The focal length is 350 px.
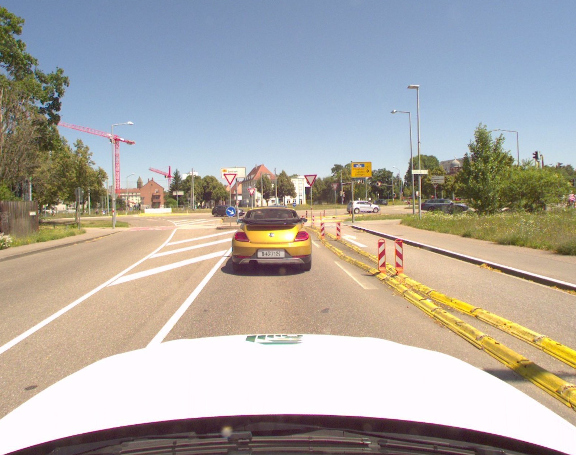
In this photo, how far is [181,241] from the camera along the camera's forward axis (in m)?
15.3

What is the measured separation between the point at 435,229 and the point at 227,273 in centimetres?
1163

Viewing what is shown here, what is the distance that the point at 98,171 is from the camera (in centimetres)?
3645

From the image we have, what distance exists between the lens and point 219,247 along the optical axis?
40.1ft

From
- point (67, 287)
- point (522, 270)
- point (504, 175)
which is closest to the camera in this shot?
point (67, 287)

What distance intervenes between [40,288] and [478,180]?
83.2 feet

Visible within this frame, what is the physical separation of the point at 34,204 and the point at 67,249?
5.21 metres

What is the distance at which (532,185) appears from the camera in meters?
23.6

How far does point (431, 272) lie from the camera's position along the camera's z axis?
25.4ft

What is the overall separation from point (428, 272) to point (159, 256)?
24.9 ft

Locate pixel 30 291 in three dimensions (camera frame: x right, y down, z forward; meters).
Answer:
(-5.09, 1.23, 6.75)

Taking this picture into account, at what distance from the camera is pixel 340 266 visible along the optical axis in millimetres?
8533

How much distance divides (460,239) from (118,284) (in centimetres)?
1092

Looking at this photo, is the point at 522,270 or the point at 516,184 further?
the point at 516,184

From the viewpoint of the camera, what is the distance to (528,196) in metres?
24.6

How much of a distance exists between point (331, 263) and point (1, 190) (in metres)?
14.9

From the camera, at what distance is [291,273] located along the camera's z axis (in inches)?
302

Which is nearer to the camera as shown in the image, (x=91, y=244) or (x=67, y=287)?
(x=67, y=287)

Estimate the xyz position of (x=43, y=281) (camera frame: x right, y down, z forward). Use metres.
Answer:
(-5.37, 1.17, 7.51)

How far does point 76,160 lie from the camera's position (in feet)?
116

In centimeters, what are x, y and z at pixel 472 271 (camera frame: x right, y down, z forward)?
(396, 91, 791)

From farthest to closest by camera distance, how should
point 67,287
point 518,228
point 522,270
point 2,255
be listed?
point 2,255 > point 518,228 > point 522,270 > point 67,287

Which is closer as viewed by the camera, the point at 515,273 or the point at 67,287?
the point at 67,287
